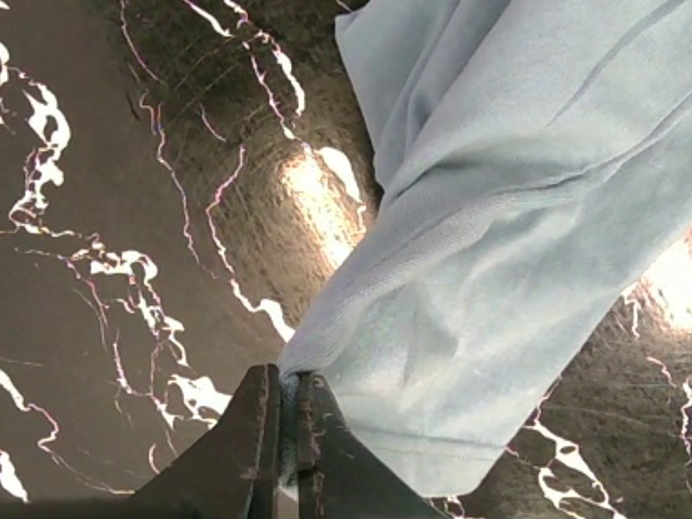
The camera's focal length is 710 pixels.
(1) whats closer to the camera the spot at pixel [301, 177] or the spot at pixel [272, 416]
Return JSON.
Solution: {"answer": "spot at pixel [272, 416]"}
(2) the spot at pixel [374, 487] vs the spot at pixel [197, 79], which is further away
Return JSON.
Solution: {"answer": "spot at pixel [197, 79]"}
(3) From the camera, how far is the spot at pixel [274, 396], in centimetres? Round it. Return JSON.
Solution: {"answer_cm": 12}
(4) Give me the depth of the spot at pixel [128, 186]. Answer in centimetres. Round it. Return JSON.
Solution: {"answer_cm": 30}
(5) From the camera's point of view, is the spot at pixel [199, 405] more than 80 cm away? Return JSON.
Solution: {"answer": false}
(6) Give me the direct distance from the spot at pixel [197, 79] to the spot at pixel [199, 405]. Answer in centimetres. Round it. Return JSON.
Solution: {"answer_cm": 15}
